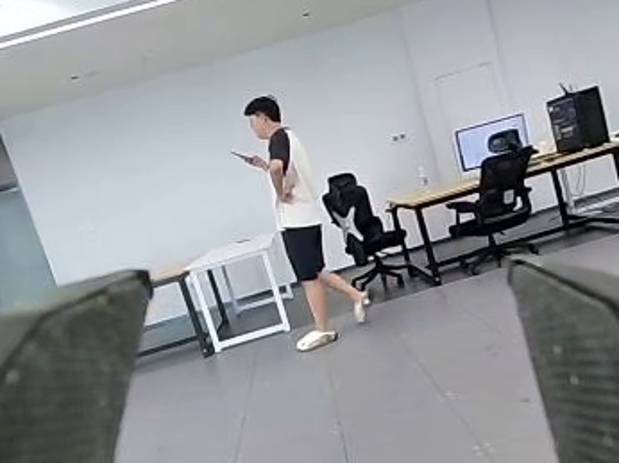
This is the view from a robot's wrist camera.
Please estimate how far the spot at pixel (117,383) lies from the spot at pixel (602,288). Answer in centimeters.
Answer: approx 7.2cm
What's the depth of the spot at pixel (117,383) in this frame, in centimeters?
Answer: The spot at pixel (117,383) sits about 8.3cm away.
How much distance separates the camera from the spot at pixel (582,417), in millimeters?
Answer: Depth: 76mm.
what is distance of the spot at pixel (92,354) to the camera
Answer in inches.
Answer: It's about 3.0in away.
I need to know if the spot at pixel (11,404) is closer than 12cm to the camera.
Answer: yes
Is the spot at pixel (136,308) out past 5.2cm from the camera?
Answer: yes
